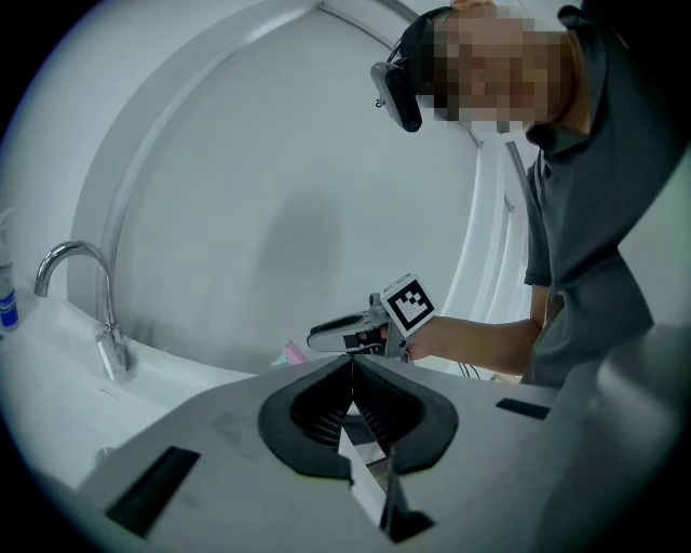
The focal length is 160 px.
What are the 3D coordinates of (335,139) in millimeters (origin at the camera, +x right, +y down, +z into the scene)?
(-42, -479, 474)

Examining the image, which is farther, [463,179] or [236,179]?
[463,179]

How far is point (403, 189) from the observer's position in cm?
63.3

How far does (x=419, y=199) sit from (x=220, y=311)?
0.906m

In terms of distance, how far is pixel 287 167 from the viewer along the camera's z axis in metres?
0.436

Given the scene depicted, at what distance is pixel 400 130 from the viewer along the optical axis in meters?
0.571

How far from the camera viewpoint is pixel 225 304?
43.7 centimetres

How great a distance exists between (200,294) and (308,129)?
24.98 inches

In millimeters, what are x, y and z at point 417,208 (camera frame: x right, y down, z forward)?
(322, -309, 684)

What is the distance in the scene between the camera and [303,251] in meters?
0.512

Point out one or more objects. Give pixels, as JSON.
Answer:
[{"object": "bottle", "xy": [290, 353]}]

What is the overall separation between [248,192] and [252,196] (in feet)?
0.046

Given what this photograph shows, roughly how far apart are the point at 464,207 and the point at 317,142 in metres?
0.940

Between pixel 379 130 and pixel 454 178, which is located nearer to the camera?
pixel 379 130

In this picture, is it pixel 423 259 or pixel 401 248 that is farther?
pixel 423 259

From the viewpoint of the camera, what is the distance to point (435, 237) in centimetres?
77.1

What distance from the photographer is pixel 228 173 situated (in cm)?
36.8

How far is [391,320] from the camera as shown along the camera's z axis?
0.709 feet
